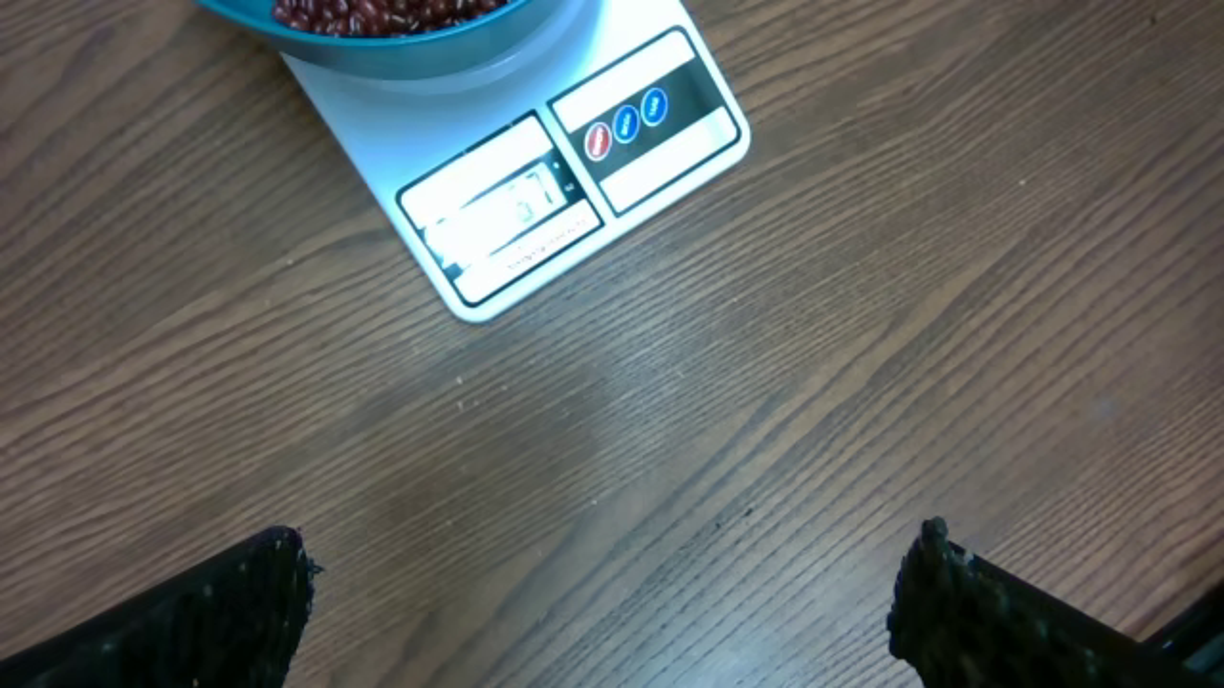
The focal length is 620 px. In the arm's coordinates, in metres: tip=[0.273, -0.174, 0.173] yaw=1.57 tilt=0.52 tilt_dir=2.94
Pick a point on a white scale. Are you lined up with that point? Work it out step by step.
White scale: pixel (521, 155)
Spot straight below the gripper: (564, 440)
Offset right in the image ≈ -0.021 m
Offset up in the image ≈ 0.119 m
Image right, in the arm's axes = (cos(yaw), sin(yaw)) = (cos(1.57), sin(1.57)) = (0.001, 1.000)
Image up, in the arm's axes = (-sin(yaw), cos(yaw)) = (-1.000, 0.001)
Move = offset right × image right + offset up × image up = -0.021 × (0.001, 1.000) + 0.119 × (-1.000, 0.001) = (-0.119, -0.021) m
Target = tip + move = (0.273, -0.174) + (-0.119, -0.021) = (0.154, -0.195) m
Length of the move = √((-0.119)² + (-0.021)²) = 0.121 m
Lined up (within 0.02 m)? 0.121 ≥ 0.02, so no
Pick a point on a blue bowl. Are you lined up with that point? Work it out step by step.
Blue bowl: pixel (423, 56)
Spot straight below the gripper: (564, 440)
Offset right in the image ≈ -0.051 m
Offset up in the image ≈ 0.133 m
Image right, in the arm's axes = (cos(yaw), sin(yaw)) = (cos(1.57), sin(1.57)) = (0.001, 1.000)
Image up, in the arm's axes = (-sin(yaw), cos(yaw)) = (-1.000, 0.001)
Move = offset right × image right + offset up × image up = -0.051 × (0.001, 1.000) + 0.133 × (-1.000, 0.001) = (-0.133, -0.051) m
Target = tip + move = (0.273, -0.174) + (-0.133, -0.051) = (0.140, -0.225) m
Length of the move = √((-0.133)² + (-0.051)²) = 0.142 m
Lined up (within 0.02 m)? 0.142 ≥ 0.02, so no
